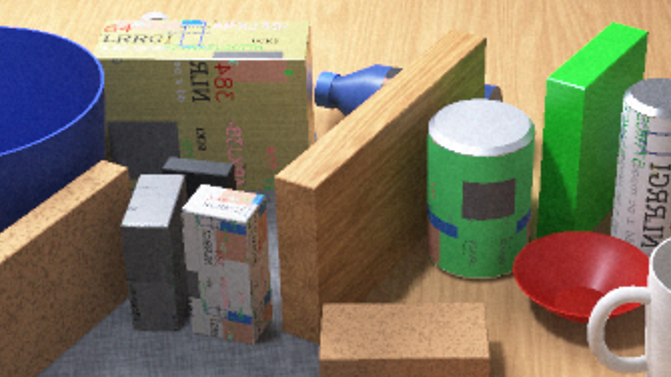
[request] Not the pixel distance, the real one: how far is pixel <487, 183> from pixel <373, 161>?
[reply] 8.0 cm
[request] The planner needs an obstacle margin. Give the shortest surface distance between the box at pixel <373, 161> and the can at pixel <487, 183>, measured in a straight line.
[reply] 0.6 cm
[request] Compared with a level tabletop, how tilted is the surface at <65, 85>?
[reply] 84 degrees
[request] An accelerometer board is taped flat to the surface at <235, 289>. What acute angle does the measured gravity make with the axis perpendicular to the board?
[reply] 90 degrees
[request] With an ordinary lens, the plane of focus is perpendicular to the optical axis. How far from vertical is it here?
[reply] 33 degrees
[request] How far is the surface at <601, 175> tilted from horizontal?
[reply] 90 degrees
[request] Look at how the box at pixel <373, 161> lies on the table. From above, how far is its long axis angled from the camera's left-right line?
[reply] 58 degrees
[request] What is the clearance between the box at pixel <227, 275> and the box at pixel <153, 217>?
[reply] 0.9 cm
